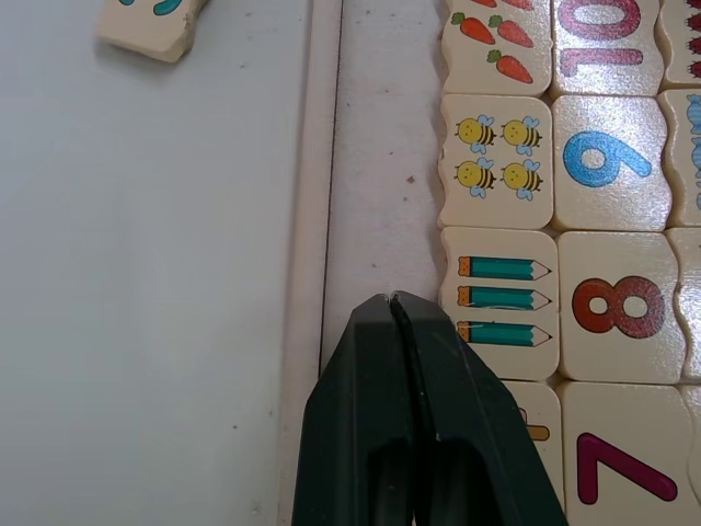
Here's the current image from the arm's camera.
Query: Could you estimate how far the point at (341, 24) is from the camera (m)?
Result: 0.121 metres or so.
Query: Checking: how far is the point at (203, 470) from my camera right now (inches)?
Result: Roughly 4.0 inches from the viewpoint.
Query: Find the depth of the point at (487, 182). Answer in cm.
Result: Somewhere near 10.7 centimetres.
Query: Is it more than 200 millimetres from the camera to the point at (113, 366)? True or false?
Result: false
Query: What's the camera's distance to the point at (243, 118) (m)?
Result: It's about 0.118 metres away.
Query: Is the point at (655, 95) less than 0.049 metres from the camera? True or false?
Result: false
